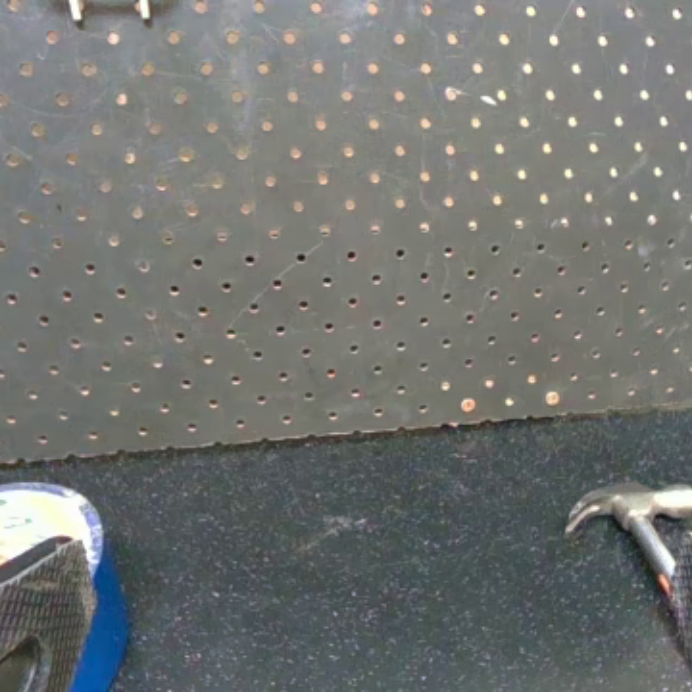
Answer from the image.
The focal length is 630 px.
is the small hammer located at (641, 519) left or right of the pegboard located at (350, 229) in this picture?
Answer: right
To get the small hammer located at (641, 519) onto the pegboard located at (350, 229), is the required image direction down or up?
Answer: up
